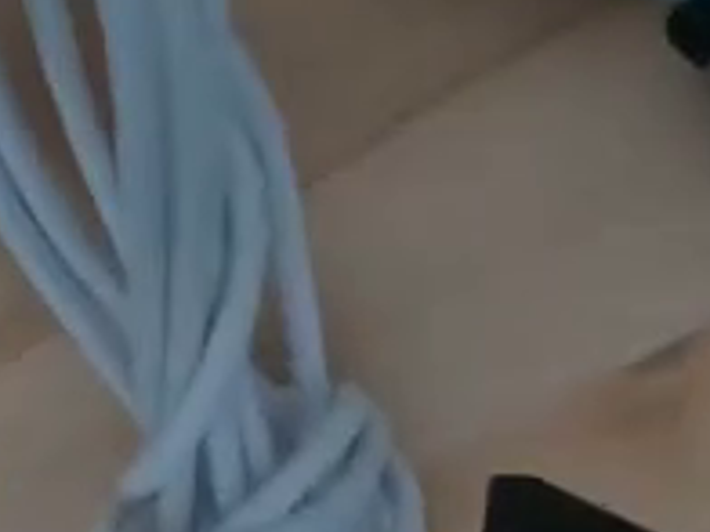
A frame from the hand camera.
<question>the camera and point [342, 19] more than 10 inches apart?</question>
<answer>No.</answer>
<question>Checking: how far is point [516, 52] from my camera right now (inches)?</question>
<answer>About 6.2 inches.</answer>
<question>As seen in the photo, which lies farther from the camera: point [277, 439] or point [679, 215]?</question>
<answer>Point [679, 215].</answer>
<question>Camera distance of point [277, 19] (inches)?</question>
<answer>About 5.9 inches.</answer>
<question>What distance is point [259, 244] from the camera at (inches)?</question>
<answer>About 5.2 inches.</answer>
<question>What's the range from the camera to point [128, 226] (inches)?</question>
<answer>About 5.0 inches.</answer>
